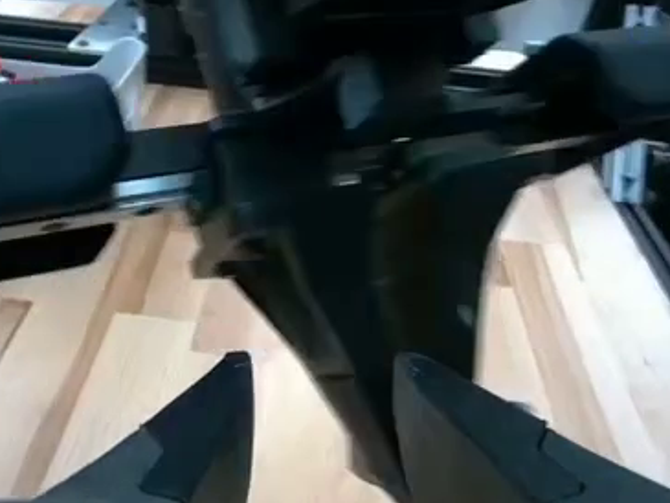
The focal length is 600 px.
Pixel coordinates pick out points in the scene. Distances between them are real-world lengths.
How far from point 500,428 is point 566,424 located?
24.1 centimetres

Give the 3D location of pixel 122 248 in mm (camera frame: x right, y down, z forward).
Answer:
(-127, -2, 342)

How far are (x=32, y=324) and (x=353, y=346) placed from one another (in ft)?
0.736

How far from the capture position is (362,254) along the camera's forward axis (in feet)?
0.412

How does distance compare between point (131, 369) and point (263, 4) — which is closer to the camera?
point (263, 4)

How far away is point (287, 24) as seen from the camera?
0.396 ft

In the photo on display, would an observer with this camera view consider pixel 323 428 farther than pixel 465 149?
Yes

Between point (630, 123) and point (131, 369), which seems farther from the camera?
point (131, 369)

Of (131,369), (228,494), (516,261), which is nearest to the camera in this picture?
(228,494)

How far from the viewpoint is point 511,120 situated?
0.498ft

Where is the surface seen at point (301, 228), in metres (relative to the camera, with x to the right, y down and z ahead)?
(-0.007, -0.004, 0.118)

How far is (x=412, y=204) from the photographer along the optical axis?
136 mm

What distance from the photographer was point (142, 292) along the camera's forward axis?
0.316 metres

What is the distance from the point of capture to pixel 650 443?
29.2 centimetres

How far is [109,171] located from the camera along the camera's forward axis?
0.101 meters

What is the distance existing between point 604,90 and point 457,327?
0.066 m

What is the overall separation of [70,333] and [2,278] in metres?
0.163

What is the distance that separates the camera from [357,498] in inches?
9.58

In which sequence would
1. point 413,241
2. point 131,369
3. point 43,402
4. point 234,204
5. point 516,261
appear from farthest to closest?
1. point 516,261
2. point 131,369
3. point 43,402
4. point 413,241
5. point 234,204

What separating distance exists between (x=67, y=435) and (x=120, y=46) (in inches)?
10.00

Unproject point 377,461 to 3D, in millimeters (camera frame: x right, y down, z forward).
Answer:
(9, 49, 138)

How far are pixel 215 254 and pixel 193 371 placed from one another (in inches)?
6.52

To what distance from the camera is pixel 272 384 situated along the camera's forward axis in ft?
0.924
